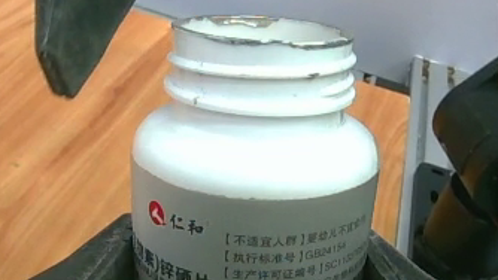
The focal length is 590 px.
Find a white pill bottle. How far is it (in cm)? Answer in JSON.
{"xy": [254, 169], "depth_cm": 9.8}
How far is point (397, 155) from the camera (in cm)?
52.5
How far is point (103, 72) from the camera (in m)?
0.529
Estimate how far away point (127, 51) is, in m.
0.563
